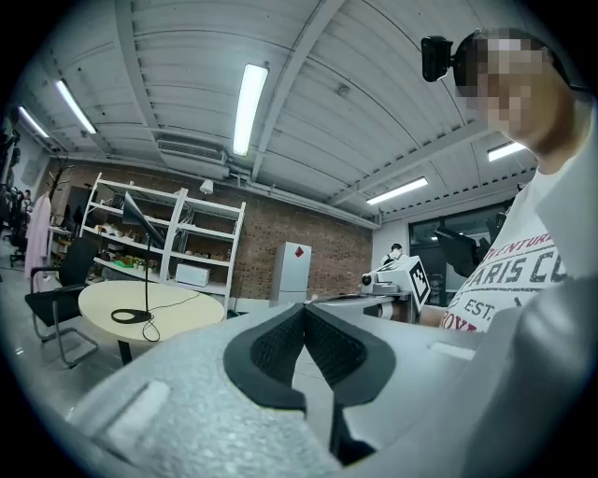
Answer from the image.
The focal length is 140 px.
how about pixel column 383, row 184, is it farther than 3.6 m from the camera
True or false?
False
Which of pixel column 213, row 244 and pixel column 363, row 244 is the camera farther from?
Pixel column 363, row 244
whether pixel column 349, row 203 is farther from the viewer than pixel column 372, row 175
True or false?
True
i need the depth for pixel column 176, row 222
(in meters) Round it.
Approx. 1.6 m
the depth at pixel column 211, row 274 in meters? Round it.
Approx. 2.2 m
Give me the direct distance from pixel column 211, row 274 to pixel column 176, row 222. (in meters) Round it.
Approx. 1.1 m
